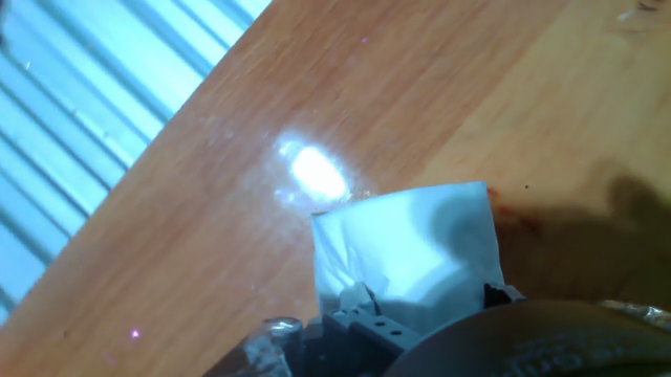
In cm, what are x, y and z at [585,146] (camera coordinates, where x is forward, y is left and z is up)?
(33.4, -17.0, 3.2)

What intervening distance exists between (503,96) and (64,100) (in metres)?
0.325

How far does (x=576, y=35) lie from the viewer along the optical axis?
336 mm

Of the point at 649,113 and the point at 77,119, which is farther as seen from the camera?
the point at 77,119

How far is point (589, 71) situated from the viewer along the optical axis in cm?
33.5

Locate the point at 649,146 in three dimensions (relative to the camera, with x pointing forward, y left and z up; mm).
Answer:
(331, -213, 32)

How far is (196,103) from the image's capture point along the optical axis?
0.352 metres

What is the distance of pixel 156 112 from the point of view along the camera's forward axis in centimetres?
35.5

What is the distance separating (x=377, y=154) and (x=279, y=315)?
137 millimetres

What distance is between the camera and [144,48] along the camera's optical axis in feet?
1.169

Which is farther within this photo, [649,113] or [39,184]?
[39,184]

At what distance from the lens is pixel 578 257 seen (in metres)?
0.332

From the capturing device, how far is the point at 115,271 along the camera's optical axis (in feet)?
1.159

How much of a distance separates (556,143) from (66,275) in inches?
14.54

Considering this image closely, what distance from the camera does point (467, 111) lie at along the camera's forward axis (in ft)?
1.112

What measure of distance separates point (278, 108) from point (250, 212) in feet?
0.259

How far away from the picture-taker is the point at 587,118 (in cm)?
33.4

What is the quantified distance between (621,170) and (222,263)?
29.0cm

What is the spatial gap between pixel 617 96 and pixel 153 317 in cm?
36.7

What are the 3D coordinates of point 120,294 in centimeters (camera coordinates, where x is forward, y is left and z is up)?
(35.3, 16.4, -7.6)
